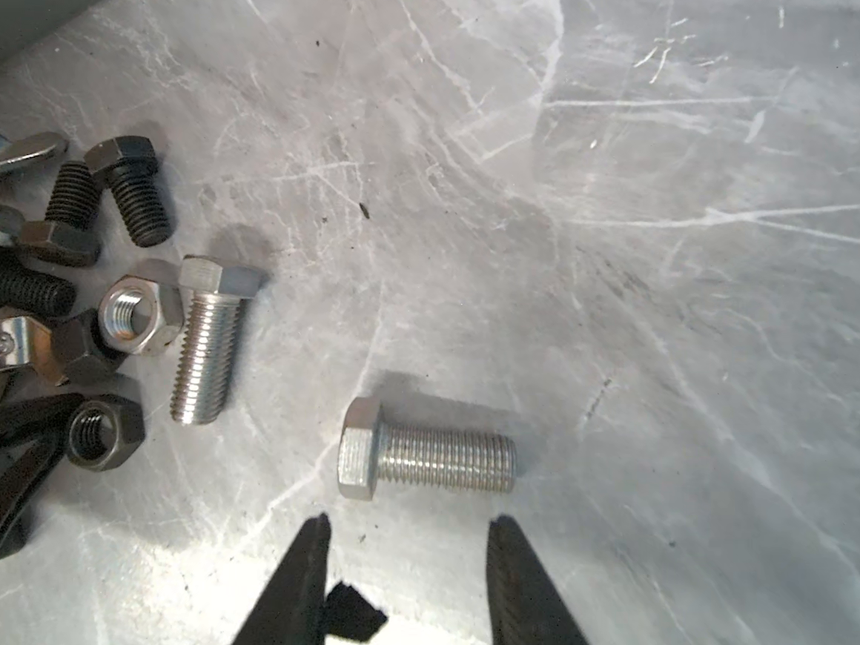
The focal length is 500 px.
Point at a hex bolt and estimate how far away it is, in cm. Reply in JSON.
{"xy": [121, 162], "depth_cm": 17.2}
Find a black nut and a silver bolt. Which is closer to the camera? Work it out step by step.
Black nut: at (106, 428), depth ≈ 16.7 cm
Silver bolt: at (457, 459), depth ≈ 13.9 cm
Comparison: 13.9 < 16.7
Answer: silver bolt
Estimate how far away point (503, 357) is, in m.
0.158
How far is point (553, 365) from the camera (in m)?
0.155
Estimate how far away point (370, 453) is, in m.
0.135
